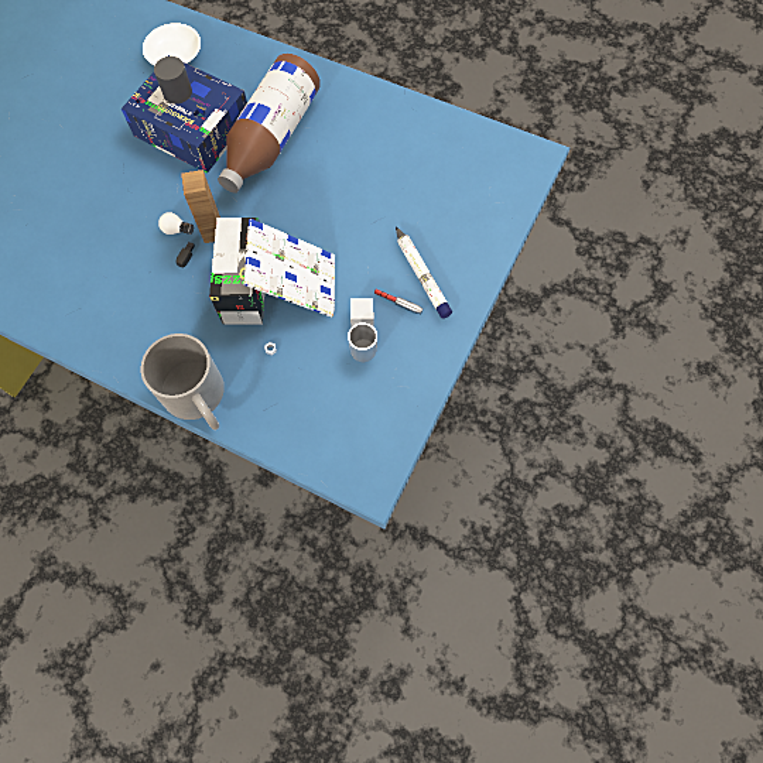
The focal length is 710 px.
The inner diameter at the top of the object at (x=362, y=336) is 3 cm.
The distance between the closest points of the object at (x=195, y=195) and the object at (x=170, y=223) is 1 cm.
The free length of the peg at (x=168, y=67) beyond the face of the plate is 4 cm.
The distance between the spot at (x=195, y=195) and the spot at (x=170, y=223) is 9 cm.
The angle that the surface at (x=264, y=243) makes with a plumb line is 49°.
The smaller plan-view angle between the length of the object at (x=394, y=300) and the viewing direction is 64°.
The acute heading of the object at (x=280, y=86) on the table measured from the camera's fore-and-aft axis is 24°.
